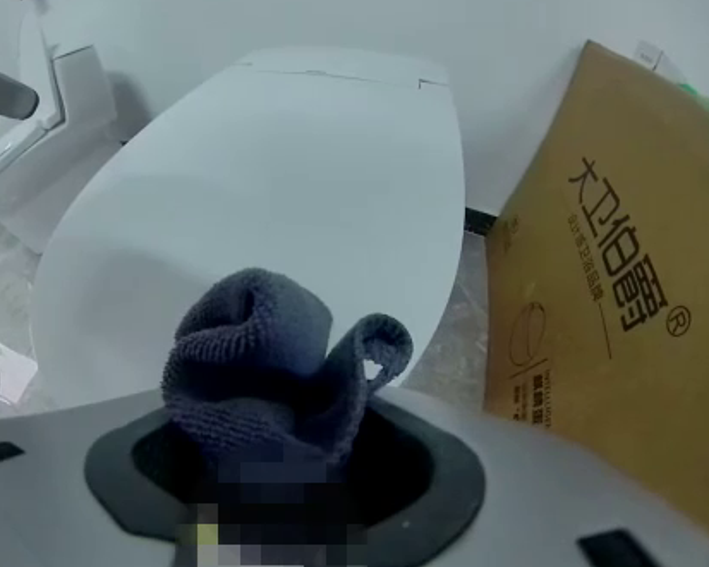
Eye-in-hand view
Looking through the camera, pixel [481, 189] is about 76.4 centimeters away.
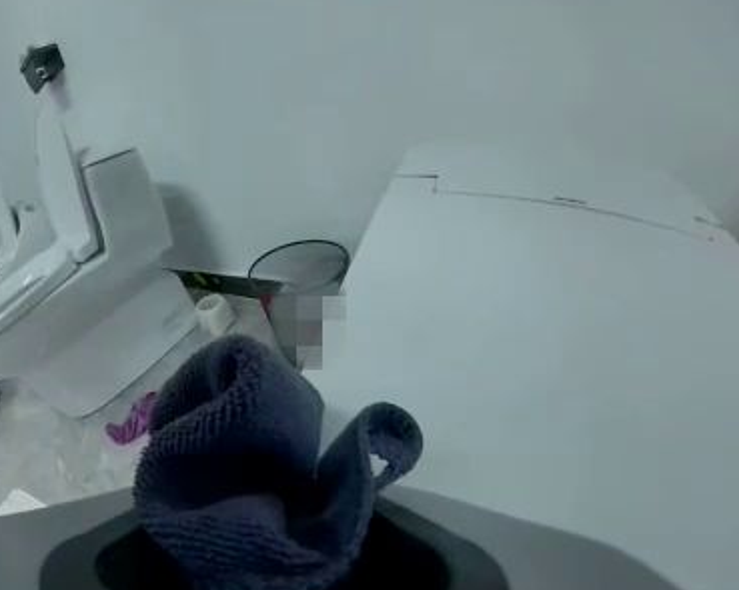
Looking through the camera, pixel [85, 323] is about 56.5 centimeters away.
